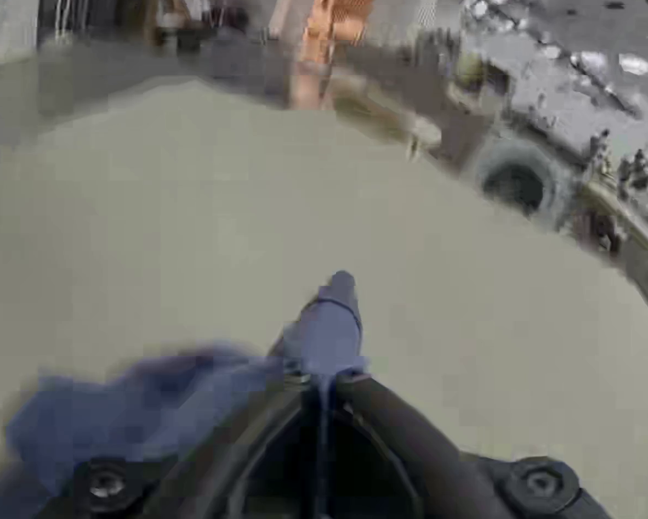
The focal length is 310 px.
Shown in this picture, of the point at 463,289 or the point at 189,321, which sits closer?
the point at 189,321

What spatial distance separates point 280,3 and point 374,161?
5830 millimetres

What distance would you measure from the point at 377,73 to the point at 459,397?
149.0cm

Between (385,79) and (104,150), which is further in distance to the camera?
(385,79)

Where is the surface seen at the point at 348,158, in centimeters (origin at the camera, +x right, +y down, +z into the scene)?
(6.2, -25.2, 75.6)

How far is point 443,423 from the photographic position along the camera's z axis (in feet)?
1.164

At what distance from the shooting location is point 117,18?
9.220 feet

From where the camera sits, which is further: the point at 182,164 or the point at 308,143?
the point at 308,143

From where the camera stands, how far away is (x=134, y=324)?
30.3cm

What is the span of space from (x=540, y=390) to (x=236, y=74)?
3.382 m

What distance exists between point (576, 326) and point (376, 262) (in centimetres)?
57.6

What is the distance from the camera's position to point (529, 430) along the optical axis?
376 mm

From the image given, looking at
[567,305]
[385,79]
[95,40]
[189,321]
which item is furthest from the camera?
[95,40]

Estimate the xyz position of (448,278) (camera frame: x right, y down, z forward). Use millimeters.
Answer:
(234, 40, 563)

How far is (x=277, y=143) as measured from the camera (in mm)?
665

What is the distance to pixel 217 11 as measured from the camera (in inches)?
149.70

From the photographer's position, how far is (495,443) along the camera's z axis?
13.80 inches

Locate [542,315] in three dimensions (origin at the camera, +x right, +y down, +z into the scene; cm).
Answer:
(48.9, 14.1, 59.2)

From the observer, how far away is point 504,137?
4.172ft

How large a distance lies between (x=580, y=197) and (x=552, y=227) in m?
0.247

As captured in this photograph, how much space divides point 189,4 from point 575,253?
156.05 inches

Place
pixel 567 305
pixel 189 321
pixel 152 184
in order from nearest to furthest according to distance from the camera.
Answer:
pixel 189 321 < pixel 152 184 < pixel 567 305

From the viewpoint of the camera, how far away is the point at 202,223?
17.05 inches
